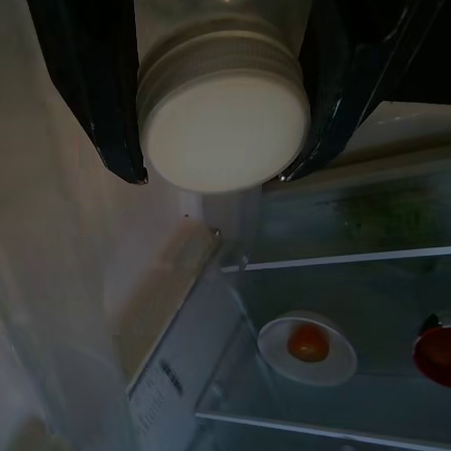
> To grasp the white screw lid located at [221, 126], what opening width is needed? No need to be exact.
3 cm wide.
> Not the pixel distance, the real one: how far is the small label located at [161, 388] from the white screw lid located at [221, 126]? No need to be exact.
Close to 43 cm.
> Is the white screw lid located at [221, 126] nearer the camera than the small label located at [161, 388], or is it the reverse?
The white screw lid, it seems.
